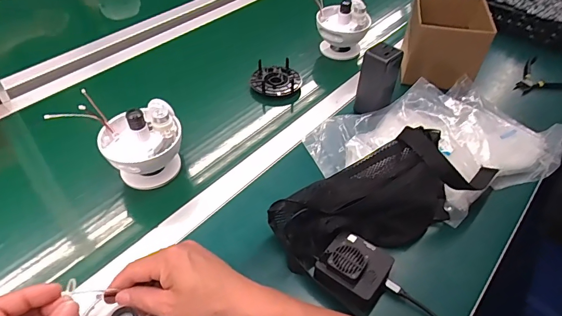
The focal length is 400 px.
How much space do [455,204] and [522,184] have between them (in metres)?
0.124

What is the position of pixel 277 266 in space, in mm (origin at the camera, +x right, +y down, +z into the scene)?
(-4, 143, 521)

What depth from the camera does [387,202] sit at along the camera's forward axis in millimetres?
526

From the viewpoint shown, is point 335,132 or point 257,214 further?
point 335,132

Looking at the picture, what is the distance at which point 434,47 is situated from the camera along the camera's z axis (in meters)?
0.702

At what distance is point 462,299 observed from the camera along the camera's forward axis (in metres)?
0.511

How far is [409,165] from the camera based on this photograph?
1.721 ft

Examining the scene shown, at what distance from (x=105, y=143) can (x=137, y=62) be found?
37.5 cm

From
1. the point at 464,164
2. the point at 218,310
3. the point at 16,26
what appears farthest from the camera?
the point at 16,26

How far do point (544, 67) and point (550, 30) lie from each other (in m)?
0.070

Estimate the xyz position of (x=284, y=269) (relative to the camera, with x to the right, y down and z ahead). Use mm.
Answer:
(4, 146, 517)

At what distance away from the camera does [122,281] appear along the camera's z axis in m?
0.370

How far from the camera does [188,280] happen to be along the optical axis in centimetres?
34.5

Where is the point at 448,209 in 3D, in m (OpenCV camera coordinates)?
(0.238, 0.074, 0.563)

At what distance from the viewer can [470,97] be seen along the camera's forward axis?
699 mm

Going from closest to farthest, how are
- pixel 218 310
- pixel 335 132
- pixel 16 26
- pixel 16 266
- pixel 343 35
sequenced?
pixel 218 310 → pixel 16 266 → pixel 335 132 → pixel 343 35 → pixel 16 26

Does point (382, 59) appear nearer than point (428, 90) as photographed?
Yes

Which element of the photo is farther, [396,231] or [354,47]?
[354,47]

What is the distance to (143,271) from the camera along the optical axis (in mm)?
362

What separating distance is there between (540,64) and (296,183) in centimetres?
57.6

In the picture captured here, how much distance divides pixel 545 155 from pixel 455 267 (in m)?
0.247

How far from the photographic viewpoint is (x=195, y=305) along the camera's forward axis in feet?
1.127

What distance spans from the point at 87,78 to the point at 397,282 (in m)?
0.726
